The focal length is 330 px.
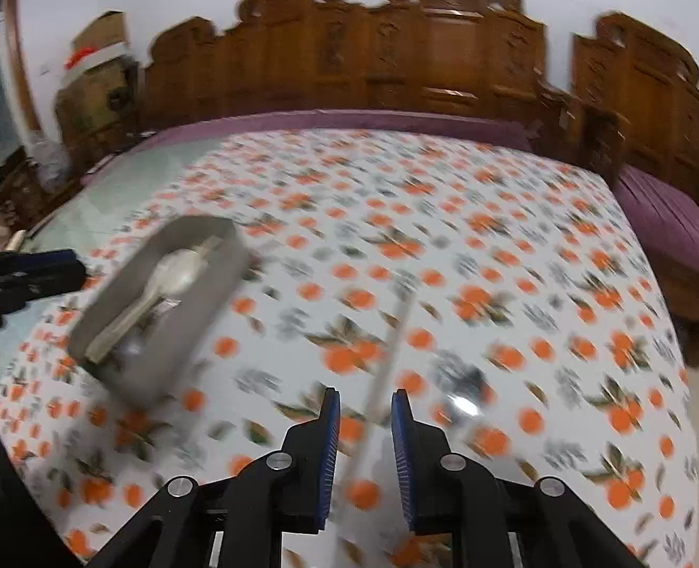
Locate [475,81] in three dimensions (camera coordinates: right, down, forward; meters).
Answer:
(0.447, -0.768, 0.973)

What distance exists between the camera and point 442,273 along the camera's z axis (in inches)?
12.41

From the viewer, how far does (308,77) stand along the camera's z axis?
3.898 ft

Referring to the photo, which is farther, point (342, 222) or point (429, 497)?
point (342, 222)

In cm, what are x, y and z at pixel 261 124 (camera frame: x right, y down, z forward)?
(-35.3, -64.2, 115.7)

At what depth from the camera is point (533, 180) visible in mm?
460

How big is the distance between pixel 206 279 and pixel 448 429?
239 millimetres

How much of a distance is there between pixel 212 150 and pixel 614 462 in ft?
2.831

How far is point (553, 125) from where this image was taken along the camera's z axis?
662 millimetres

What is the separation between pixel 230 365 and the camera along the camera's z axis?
26.0cm

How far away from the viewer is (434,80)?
3.374 feet

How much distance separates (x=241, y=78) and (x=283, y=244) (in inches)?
54.65

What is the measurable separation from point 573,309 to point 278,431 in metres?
0.294

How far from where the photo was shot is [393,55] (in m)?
1.031

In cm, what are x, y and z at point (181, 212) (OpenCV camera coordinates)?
(-27.1, -12.1, 47.0)

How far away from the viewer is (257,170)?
542 mm

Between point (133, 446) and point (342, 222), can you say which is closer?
point (133, 446)

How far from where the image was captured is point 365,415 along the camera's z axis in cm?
21.9

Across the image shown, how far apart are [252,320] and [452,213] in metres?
0.270

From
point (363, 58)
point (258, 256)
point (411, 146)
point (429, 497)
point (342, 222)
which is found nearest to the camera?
point (429, 497)

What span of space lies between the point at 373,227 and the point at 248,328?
0.186 metres

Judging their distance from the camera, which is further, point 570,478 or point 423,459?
point 570,478

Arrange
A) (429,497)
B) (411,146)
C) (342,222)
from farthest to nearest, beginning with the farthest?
(411,146), (342,222), (429,497)
